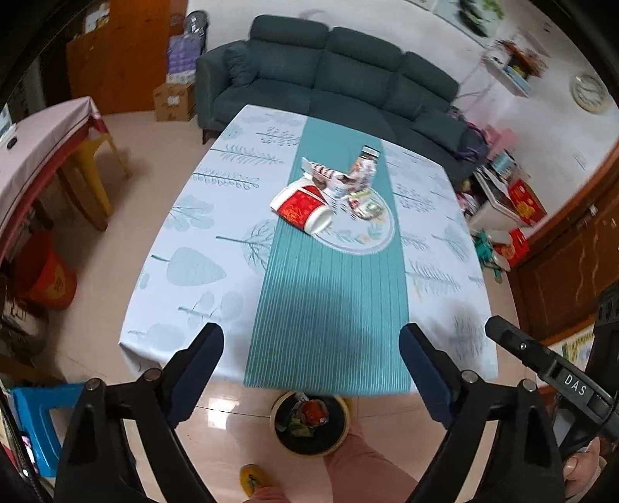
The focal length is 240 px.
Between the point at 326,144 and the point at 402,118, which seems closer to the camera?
the point at 326,144

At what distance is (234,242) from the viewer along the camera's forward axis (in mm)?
338

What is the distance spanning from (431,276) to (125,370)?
1.08m

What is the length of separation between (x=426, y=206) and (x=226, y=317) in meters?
0.49

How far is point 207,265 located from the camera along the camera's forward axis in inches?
12.14

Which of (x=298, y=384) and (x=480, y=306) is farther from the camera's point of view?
(x=480, y=306)

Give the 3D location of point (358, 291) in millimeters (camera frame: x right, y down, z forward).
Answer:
(75, 44, 349)

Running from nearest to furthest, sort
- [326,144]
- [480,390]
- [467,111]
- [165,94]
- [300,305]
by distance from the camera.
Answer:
[480,390]
[300,305]
[326,144]
[165,94]
[467,111]

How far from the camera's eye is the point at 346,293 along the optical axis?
13.50 inches

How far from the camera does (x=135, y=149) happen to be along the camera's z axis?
1.23 metres

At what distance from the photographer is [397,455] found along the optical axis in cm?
75.2

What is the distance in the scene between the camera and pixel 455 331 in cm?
35.5

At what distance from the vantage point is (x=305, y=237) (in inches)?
14.72

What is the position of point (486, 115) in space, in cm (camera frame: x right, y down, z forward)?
(178.9, -146.8, 153.9)

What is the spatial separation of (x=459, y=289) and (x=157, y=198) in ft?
4.55

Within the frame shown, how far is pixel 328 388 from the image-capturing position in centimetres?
26.9

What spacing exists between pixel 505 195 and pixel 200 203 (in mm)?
2069
